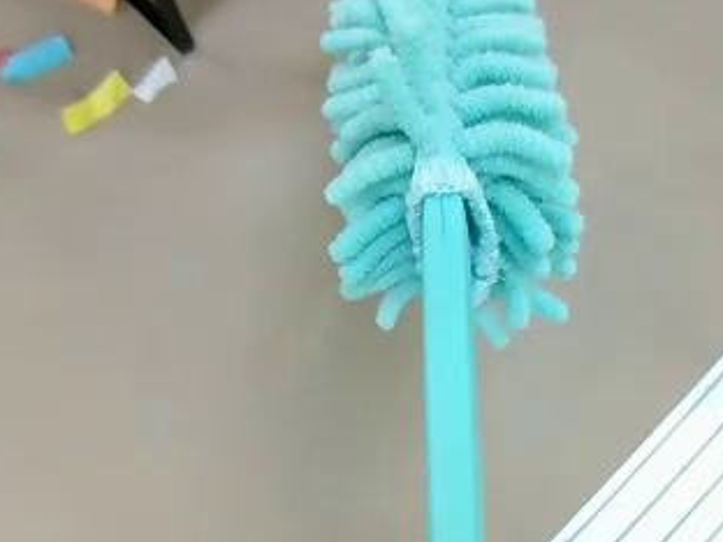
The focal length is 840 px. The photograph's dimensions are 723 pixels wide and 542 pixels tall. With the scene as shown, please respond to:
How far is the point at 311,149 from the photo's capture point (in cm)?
54.1

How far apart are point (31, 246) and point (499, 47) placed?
416mm

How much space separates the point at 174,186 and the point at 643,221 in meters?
0.30

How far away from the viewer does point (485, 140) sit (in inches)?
7.58

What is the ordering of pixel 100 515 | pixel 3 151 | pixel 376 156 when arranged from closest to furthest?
pixel 376 156 → pixel 100 515 → pixel 3 151

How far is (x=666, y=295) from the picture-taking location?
524 millimetres

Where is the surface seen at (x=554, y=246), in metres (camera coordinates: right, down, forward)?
(0.049, -0.007, 0.212)

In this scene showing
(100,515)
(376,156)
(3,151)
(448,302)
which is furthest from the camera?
(3,151)

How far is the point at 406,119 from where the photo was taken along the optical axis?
0.19 metres

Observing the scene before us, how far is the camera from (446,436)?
15.5 cm

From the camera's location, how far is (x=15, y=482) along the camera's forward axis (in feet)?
1.68

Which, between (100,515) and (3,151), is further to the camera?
(3,151)

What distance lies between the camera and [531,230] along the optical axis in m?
0.20

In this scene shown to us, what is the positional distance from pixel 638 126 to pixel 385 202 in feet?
1.30

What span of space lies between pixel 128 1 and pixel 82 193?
0.14 metres

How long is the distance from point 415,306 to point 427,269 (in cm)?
34.9

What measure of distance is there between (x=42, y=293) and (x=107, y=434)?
0.338 ft

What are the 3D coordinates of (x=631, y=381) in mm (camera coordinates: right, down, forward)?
(172, 68, 516)

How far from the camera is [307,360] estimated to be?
521 mm

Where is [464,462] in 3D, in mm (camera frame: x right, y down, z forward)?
(19, 35, 152)

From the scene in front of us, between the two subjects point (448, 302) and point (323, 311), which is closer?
point (448, 302)

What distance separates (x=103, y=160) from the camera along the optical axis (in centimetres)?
54.3
